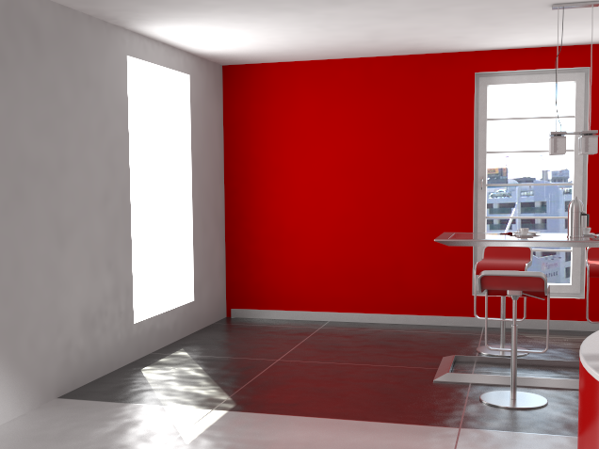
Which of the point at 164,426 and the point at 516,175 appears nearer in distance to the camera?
the point at 164,426

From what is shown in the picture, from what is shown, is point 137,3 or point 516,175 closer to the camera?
point 137,3

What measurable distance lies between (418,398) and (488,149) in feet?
11.1

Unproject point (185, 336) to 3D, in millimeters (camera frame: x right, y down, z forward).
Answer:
(-1052, 1030, 7601)

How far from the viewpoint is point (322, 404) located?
528 cm

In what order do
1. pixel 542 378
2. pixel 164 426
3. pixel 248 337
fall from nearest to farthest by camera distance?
pixel 164 426 → pixel 542 378 → pixel 248 337

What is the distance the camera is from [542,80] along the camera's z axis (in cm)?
792

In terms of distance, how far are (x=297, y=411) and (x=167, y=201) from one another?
3.29m

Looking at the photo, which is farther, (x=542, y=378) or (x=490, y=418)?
(x=542, y=378)

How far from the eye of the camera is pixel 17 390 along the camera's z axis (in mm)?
4982

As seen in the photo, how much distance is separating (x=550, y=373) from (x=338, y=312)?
2.69 m

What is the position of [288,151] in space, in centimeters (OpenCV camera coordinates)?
(-11, -74, 844)

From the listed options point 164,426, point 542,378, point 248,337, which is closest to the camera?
point 164,426

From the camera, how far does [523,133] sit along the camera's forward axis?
26.2 ft

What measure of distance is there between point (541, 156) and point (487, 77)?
2.94ft

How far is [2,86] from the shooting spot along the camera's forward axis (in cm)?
486

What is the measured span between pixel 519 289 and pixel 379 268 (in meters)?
3.15

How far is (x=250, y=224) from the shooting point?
8.59 metres

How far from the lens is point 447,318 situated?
8.12 m

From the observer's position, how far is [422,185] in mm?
8134

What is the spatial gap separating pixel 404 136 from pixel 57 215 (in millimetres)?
3834

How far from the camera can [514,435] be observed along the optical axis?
183 inches

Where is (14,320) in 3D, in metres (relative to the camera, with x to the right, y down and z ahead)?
(-1.73, 0.58, 4.96)
